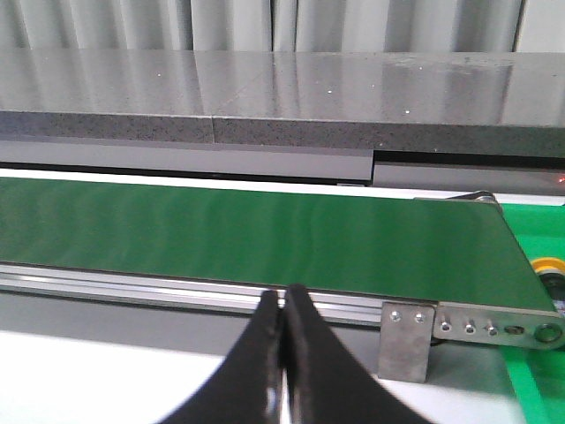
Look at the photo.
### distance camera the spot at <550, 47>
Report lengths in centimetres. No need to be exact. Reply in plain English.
The spot at <550, 47> is at a depth of 105 cm.

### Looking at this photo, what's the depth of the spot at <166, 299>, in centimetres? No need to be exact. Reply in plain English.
The depth of the spot at <166, 299> is 32 cm.

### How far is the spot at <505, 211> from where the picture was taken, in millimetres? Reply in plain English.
The camera is separated from the spot at <505, 211> by 477 mm.

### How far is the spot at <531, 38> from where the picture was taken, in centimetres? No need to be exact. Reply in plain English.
The distance from the camera to the spot at <531, 38> is 105 cm.

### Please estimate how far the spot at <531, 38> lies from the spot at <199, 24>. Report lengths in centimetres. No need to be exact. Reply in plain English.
The direct distance between the spot at <531, 38> and the spot at <199, 24> works out to 83 cm.

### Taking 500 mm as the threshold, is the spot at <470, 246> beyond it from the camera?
no

